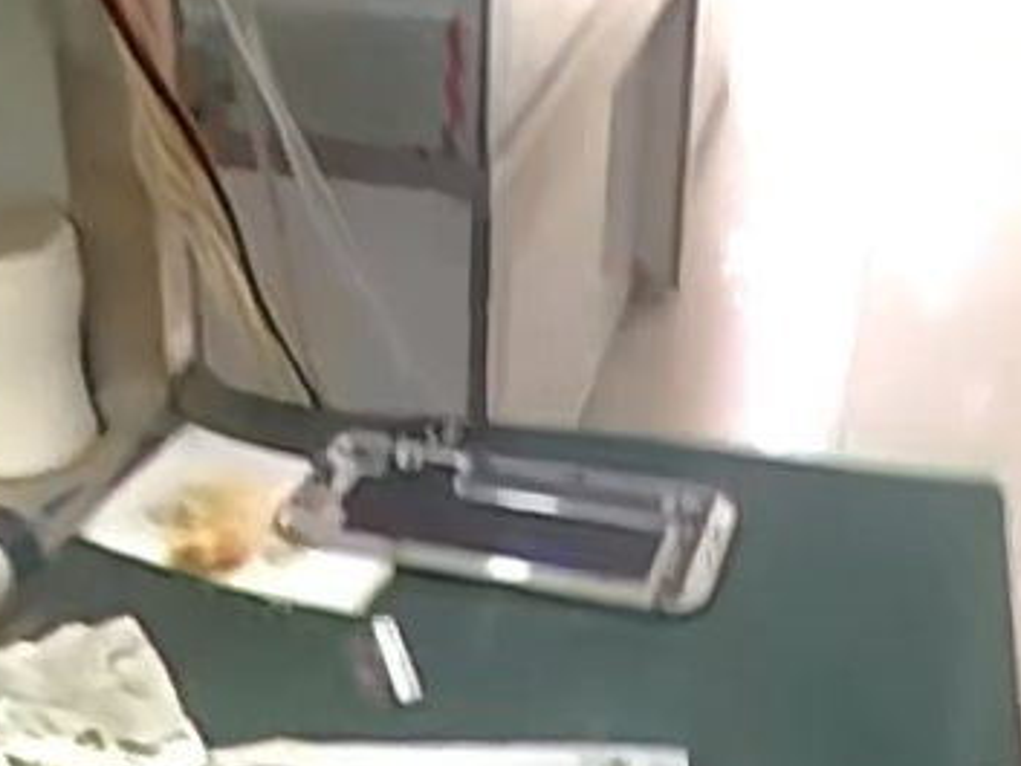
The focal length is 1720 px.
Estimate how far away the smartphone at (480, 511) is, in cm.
57.7
